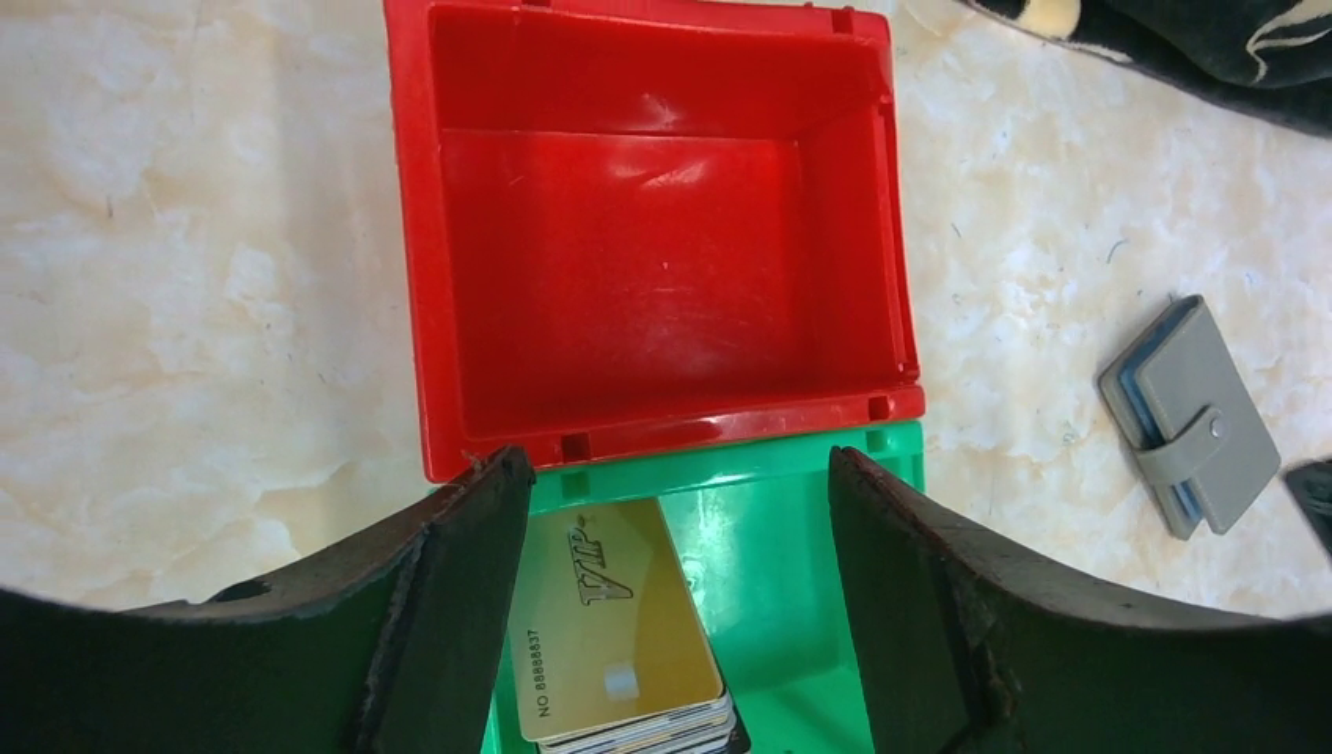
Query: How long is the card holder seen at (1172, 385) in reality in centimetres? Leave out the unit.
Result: 10.8
